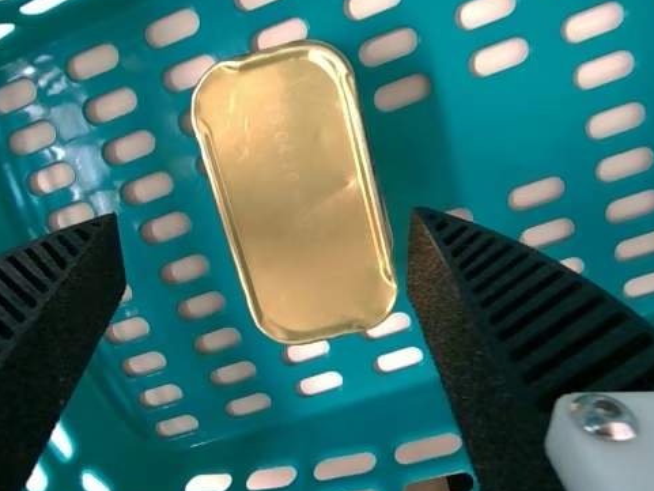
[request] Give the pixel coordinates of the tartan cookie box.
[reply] This photo doesn't show any tartan cookie box.
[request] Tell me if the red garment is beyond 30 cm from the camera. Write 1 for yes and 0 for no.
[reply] I'd need a view that shows the red garment, and this one doesn't.
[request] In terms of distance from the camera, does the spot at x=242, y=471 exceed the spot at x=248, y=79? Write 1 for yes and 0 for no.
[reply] 1
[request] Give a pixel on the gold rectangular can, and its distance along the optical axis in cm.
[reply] x=293, y=192, 16.6 cm
